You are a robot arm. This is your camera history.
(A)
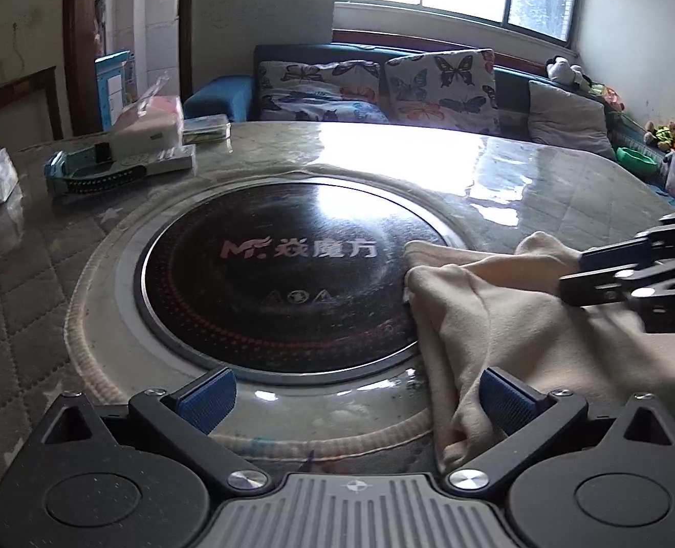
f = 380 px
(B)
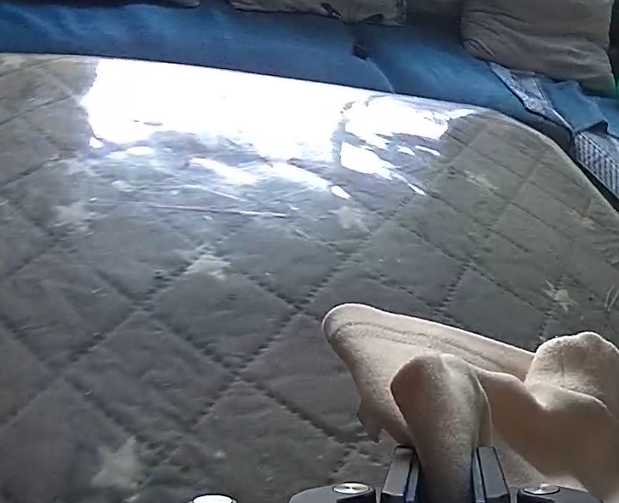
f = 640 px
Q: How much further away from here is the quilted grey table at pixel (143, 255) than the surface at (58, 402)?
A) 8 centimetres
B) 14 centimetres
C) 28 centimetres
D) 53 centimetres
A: A
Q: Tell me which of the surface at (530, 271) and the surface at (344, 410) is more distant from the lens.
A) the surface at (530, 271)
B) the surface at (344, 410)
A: A
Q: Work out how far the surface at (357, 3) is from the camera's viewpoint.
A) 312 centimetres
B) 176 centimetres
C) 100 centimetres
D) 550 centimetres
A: B
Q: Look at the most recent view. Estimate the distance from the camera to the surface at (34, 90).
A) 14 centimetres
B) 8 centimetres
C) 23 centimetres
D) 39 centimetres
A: D
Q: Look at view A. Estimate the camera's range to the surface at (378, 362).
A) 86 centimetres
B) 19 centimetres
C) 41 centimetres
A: B
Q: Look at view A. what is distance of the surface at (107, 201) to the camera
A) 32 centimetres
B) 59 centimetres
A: A
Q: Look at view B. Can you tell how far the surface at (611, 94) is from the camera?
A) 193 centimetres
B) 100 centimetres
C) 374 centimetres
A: A
